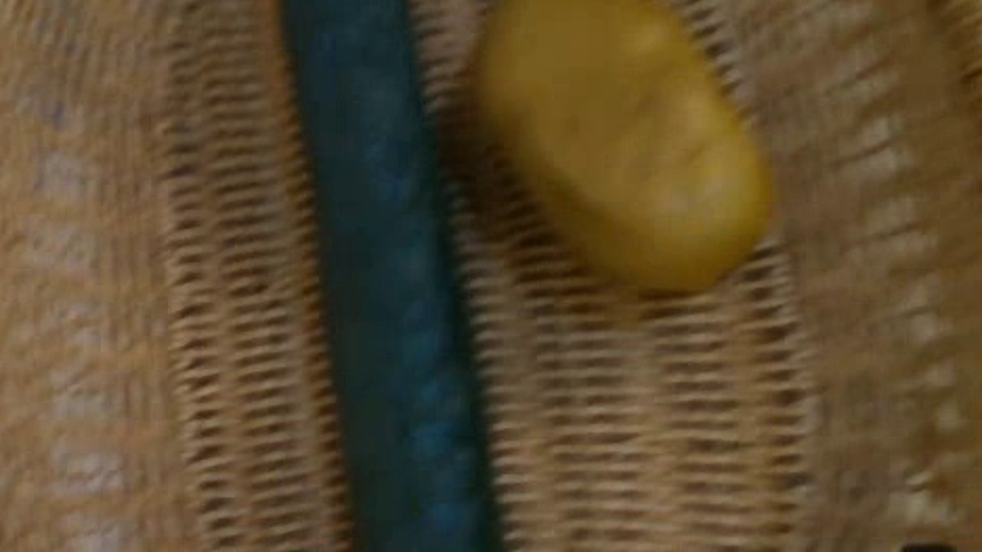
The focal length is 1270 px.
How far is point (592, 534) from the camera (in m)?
0.336
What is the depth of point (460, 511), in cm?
30.0
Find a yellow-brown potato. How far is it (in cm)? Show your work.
Pixel: (601, 95)
Edge pixels: (533, 191), (713, 72)
Size in the image = sqrt((713 - 533)**2 + (191 - 72)**2) = 216 px
Actual size ~ 5.0 cm
Depth = focal length * actual size / size in the image = 1270 * 5.0 / 216 = 29.4 cm
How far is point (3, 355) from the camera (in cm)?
31.9
